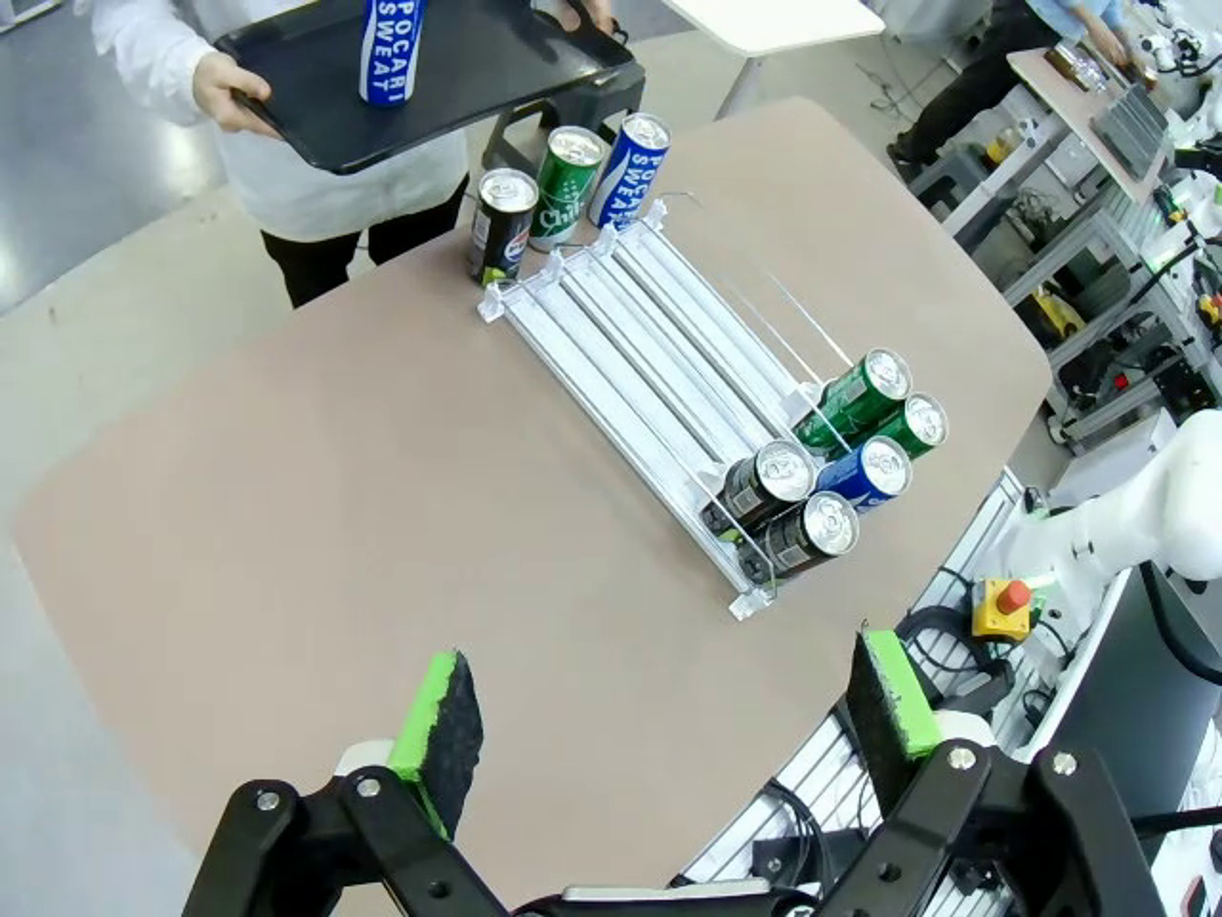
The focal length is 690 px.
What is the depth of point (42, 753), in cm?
99.1
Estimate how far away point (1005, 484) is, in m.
0.969
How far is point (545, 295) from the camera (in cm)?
66.3
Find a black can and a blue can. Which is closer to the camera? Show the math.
Black can: pixel (506, 190), depth ~ 56.6 cm
Blue can: pixel (401, 39), depth ~ 50.1 cm
Comparison: 50.1 < 56.6
Closer to the camera: blue can
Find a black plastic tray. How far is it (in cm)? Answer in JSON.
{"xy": [493, 56], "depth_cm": 62.4}
